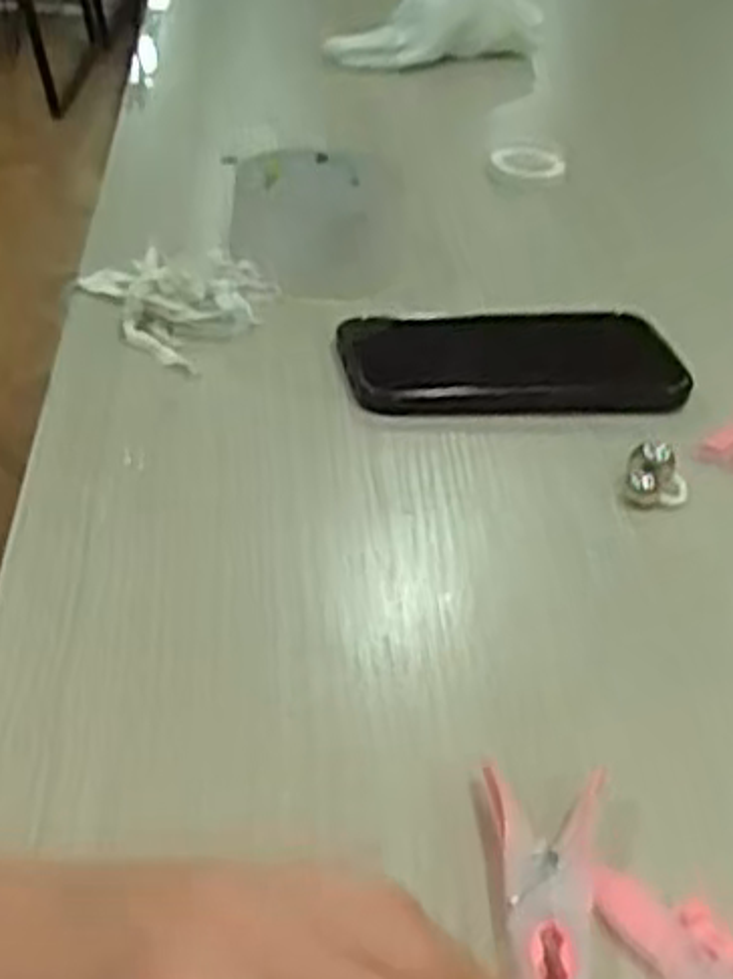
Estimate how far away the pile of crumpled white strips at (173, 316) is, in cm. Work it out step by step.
Opposite edges: (74, 288), (273, 288)
Real size ≈ 9.6 cm
Size in pixels = 273 − 74 = 199 px
Focal length ≈ 1260 px
Depth = focal length × real size ÷ size in pixels = 1260 × 9.6 ÷ 199 = 60.8 cm
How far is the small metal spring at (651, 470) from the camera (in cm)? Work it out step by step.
Opposite edges: (655, 440), (655, 508)
Real size ≈ 2.7 cm
Size in pixels = 508 − 440 = 68 px
Depth = focal length × real size ÷ size in pixels = 1260 × 2.7 ÷ 68 = 50.0 cm
